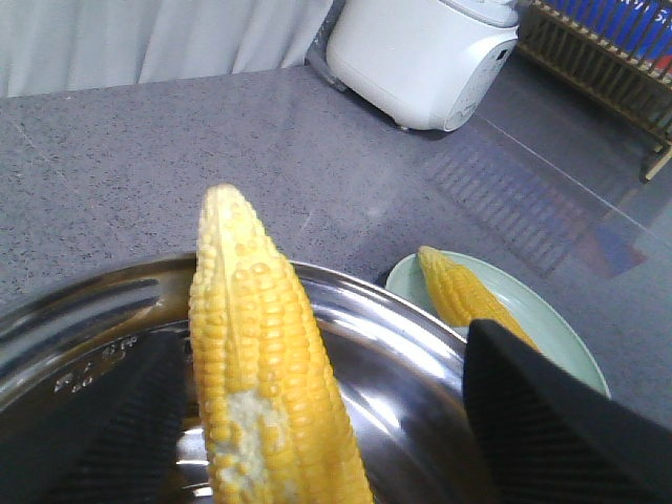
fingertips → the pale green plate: 15.7 in
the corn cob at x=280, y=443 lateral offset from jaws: left 0.4 in
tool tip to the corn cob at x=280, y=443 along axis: 0.6 in
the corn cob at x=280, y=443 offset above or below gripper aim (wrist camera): down 1.5 in
